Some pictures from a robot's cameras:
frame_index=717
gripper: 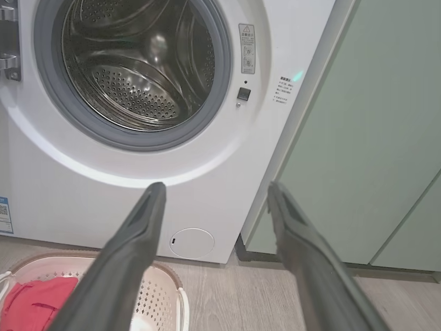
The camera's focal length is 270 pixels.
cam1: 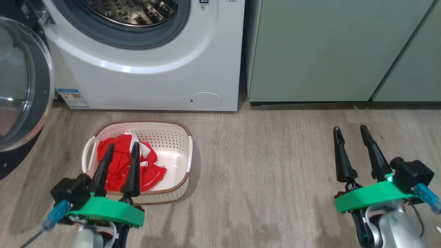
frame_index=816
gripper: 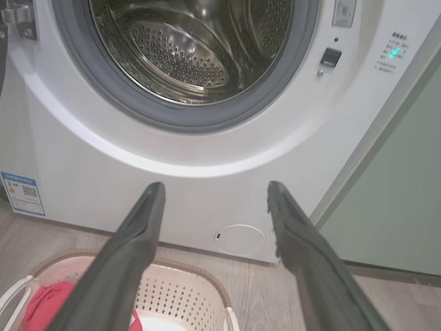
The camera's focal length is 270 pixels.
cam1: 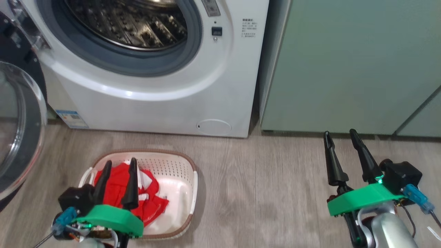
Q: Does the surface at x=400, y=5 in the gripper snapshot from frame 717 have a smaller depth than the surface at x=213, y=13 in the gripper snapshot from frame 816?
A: Yes
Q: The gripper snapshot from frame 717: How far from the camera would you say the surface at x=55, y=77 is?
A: 18.4 inches
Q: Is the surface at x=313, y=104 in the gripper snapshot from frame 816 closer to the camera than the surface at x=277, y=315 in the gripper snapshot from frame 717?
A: Yes
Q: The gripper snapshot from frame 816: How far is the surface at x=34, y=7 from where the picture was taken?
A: 13.0 inches
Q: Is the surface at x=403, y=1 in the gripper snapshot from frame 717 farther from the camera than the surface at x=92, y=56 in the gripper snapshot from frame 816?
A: Yes
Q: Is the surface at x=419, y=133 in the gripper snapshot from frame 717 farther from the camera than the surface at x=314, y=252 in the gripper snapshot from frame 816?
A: Yes
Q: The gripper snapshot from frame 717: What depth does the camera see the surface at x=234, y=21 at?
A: 17.4 inches
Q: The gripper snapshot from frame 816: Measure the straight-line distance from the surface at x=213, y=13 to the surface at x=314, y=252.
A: 26.9 inches
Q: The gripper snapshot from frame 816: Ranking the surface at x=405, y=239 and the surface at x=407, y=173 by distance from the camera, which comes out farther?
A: The surface at x=405, y=239
